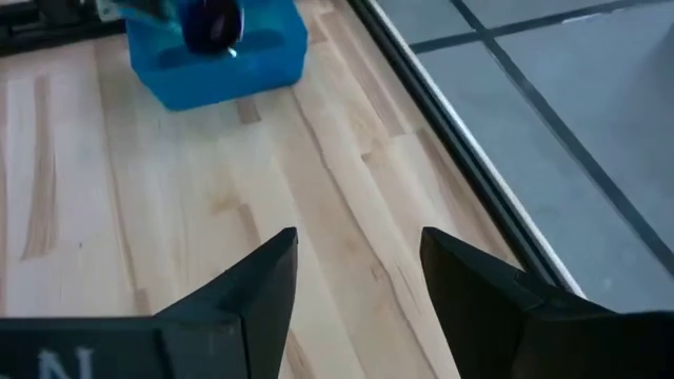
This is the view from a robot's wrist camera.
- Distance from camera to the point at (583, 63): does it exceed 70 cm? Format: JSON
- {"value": true}
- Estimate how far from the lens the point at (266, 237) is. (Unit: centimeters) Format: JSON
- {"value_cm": 33.3}
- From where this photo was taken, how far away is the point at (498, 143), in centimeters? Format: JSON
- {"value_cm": 144.2}
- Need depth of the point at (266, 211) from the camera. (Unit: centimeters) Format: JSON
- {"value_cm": 34.6}
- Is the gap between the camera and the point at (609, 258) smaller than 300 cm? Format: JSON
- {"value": true}
